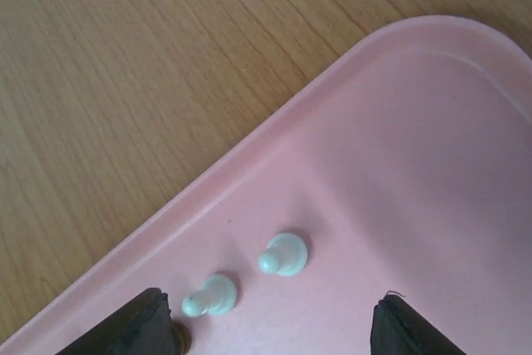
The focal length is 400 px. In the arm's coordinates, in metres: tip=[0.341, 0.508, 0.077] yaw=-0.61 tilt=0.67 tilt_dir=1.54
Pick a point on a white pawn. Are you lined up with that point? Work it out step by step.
White pawn: pixel (284, 257)
Going straight down, the gripper lands at: (334, 280)
Error right in the image ~ -0.014 m
Error up in the image ~ 0.009 m
Image right, in the arm's axes = (cos(yaw), sin(yaw)) = (cos(-0.61), sin(-0.61)) = (0.820, -0.573)
Image up, in the arm's axes = (-sin(yaw), cos(yaw)) = (0.573, 0.820)
Move = error right * image right + error up * image up = -0.014 * (0.820, -0.573) + 0.009 * (0.573, 0.820) = (-0.006, 0.015) m
Target = tip + move = (0.341, 0.508) + (-0.006, 0.015) = (0.335, 0.523) m
Length of the move = sqrt((-0.006)**2 + 0.015**2) = 0.016 m
Lined up (within 0.02 m)? 0.016 < 0.02, so yes
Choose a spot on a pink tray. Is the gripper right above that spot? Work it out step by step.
Pink tray: pixel (429, 165)
Going straight down, the gripper lands at: (334, 280)
Error right in the image ~ 0.033 m
Error up in the image ~ 0.040 m
Image right, in the arm's axes = (cos(yaw), sin(yaw)) = (cos(-0.61), sin(-0.61)) = (0.820, -0.573)
Image up, in the arm's axes = (-sin(yaw), cos(yaw)) = (0.573, 0.820)
Move = error right * image right + error up * image up = 0.033 * (0.820, -0.573) + 0.040 * (0.573, 0.820) = (0.050, 0.014) m
Target = tip + move = (0.341, 0.508) + (0.050, 0.014) = (0.391, 0.522) m
Length of the move = sqrt(0.050**2 + 0.014**2) = 0.052 m
Lined up (within 0.02 m)? 0.052 >= 0.02, so no
